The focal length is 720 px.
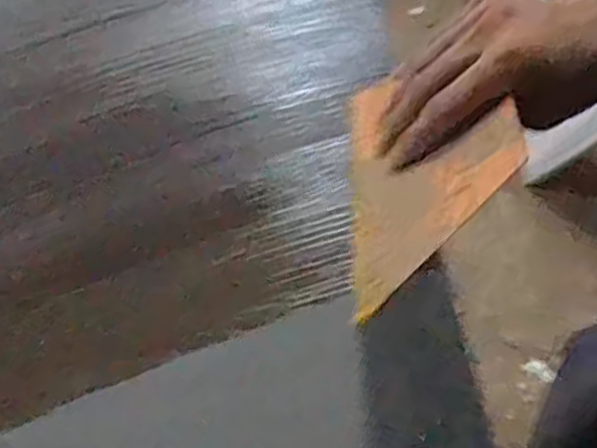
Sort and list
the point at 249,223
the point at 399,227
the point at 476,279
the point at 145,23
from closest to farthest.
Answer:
the point at 399,227, the point at 476,279, the point at 249,223, the point at 145,23

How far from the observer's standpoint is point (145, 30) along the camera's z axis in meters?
0.605

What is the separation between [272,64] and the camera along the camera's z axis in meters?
0.591

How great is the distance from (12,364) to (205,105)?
24.8cm

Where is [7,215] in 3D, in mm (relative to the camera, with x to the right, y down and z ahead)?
(-232, -7, 565)

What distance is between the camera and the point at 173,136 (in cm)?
57.7

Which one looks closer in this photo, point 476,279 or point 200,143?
point 476,279

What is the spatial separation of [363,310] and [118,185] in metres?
0.269

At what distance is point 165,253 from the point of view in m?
0.546

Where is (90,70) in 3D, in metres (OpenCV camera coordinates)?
(-0.174, -0.128, 0.596)

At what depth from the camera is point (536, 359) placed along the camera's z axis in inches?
19.02

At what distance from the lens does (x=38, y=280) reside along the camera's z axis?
541 millimetres

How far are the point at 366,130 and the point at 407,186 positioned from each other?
7.7 centimetres

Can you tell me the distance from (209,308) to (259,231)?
0.069 m

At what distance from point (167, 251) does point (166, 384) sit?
0.102 m

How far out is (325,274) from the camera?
491mm

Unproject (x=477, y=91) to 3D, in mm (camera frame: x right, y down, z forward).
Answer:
(95, -71, 389)

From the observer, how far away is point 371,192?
1.436 ft

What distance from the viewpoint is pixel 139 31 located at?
23.85 inches

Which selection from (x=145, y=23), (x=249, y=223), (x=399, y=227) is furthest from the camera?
(x=145, y=23)

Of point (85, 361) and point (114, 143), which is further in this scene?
point (114, 143)

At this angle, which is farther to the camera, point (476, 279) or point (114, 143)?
point (114, 143)

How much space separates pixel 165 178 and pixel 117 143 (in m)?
0.051
